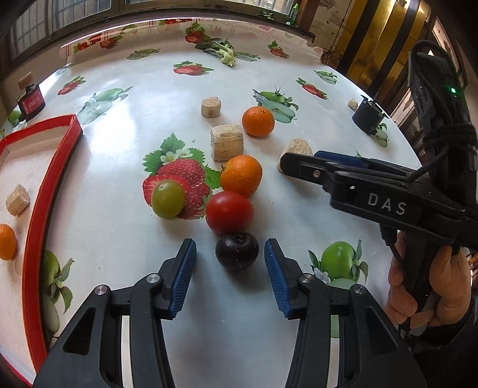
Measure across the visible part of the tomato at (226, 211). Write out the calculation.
Physical span ≈ 3.3 cm
Edge pixels: (205, 215), (253, 208)
Span in pixels = sqrt((253 - 205)^2 + (215 - 208)^2) = 49 px
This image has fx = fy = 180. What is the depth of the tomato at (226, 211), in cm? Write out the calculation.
Depth = focal length * physical span / span in pixels = 180 * 3.3 / 49 = 12.1 cm
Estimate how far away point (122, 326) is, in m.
0.086
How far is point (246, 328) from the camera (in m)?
0.102
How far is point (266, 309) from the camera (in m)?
0.111
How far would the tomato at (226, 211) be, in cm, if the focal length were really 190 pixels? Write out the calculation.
Depth = focal length * physical span / span in pixels = 190 * 3.3 / 49 = 12.8 cm
